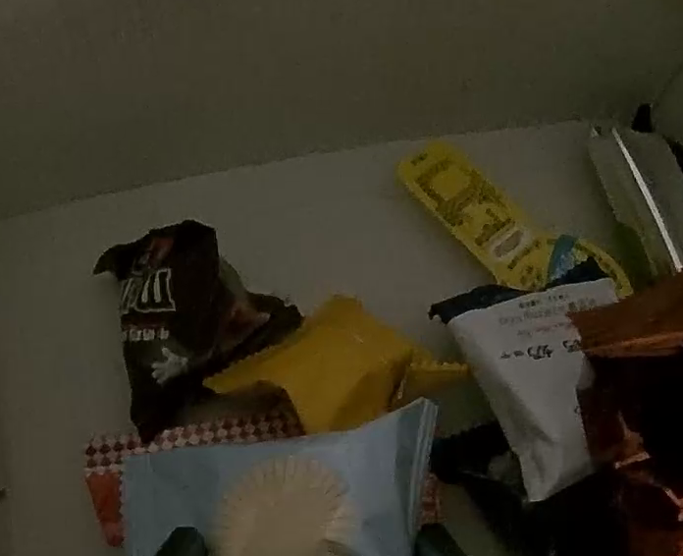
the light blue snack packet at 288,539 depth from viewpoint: 13.5 centimetres
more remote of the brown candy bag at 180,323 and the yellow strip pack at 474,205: The yellow strip pack
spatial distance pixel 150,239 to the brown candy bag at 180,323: 2.6 centimetres
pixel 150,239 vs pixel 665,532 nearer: Pixel 665,532
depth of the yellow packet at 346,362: 19.8 centimetres
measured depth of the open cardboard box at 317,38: 21.1 centimetres
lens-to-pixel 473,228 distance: 24.2 centimetres
